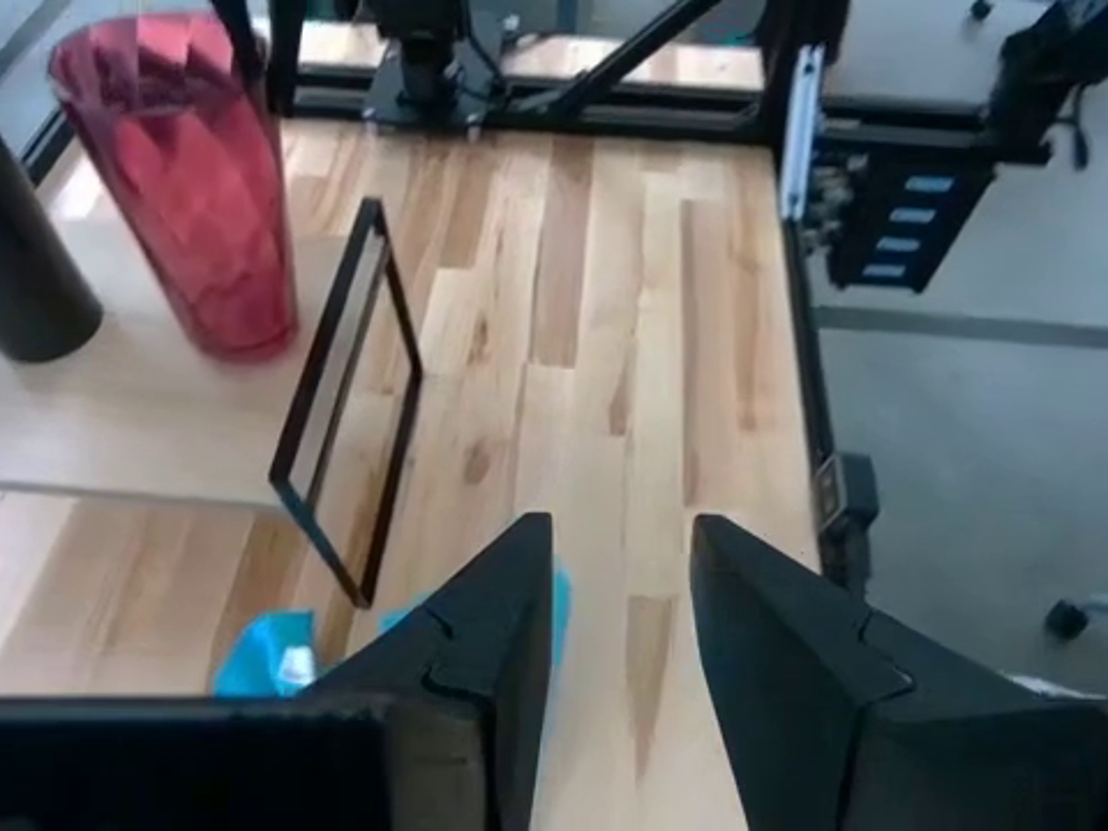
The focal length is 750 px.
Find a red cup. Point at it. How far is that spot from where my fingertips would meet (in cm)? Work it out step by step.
Where the fingertips would meet: at (635, 552), depth ≈ 11.0 cm
Red cup: at (174, 123), depth ≈ 30.2 cm
Ahead = object depth - fingertip depth = 30.2 - 11.0 = 19.2 cm
Right of the fingertips ≈ -17.0 cm
Down from the fingertips ≈ -14.0 cm
Total distance = sqrt(ahead^2 + right^2 + down^2) = sqrt(19.2^2 + (-17.0)^2 + (-14.0)^2) = 29.2 cm
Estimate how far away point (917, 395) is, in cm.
170.8
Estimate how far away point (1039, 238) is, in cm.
200.5
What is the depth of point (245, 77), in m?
0.33
